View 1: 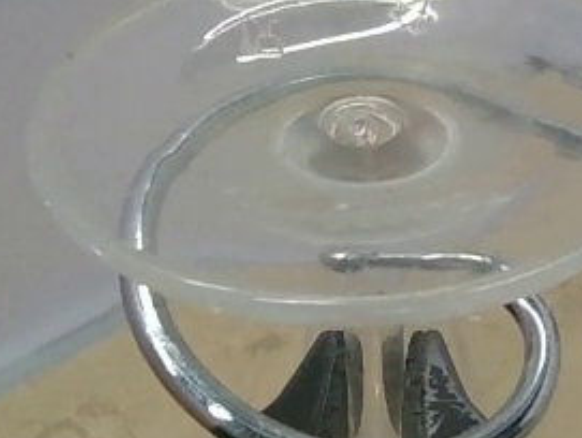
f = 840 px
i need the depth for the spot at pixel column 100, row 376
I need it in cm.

About 52.5 centimetres.

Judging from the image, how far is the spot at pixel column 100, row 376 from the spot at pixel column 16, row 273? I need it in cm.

It's about 7.8 centimetres.

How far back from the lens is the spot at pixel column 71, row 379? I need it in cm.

Close to 52.5 centimetres.

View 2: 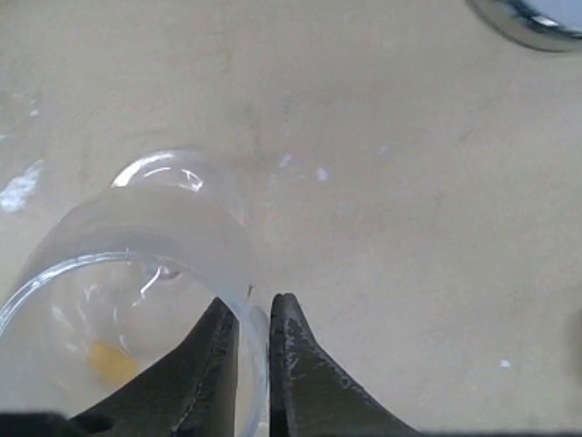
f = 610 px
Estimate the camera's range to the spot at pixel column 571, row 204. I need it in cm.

Around 37.5 centimetres.

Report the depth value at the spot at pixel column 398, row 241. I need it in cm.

Close to 35.0 centimetres.

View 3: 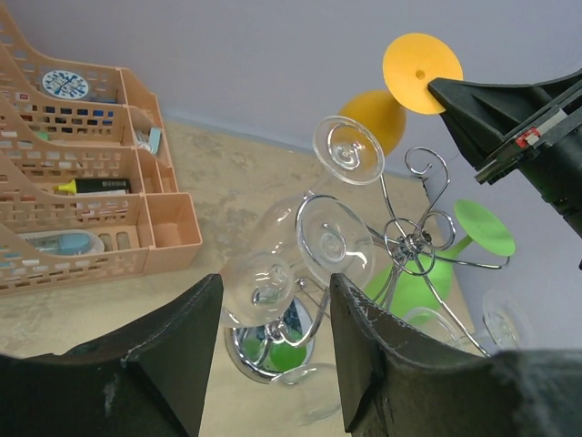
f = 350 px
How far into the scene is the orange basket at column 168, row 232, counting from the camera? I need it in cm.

Close to 55.7 centimetres.

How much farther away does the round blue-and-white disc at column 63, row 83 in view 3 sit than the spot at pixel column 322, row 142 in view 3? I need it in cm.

Approximately 22.9 centimetres.

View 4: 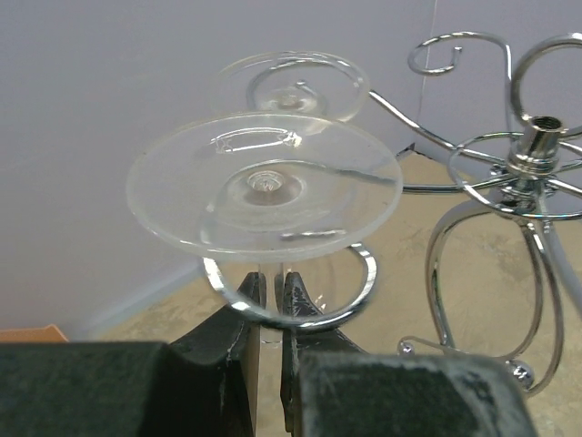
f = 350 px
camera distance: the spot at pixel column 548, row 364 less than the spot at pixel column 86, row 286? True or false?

True

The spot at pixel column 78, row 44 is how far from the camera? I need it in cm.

Around 33.9 centimetres.

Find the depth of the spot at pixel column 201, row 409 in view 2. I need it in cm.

The spot at pixel column 201, row 409 in view 2 sits about 8.0 centimetres away.

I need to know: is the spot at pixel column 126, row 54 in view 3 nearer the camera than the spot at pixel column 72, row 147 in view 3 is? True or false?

False

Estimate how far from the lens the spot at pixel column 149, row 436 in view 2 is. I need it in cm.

It's about 6.8 centimetres away.

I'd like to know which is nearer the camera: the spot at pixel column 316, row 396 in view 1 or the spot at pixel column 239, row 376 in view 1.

The closer one is the spot at pixel column 316, row 396 in view 1.

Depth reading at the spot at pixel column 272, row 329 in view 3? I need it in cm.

The spot at pixel column 272, row 329 in view 3 sits about 55.3 centimetres away.

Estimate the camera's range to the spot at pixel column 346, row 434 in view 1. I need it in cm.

10.0 centimetres.

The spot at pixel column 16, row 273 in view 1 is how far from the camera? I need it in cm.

Maybe 52.5 centimetres.

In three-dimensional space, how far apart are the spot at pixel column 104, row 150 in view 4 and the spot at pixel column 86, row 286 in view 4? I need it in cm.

That's roughly 18.5 centimetres.

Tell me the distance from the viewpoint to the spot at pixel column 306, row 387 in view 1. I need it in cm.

Looks like 11.4 centimetres.

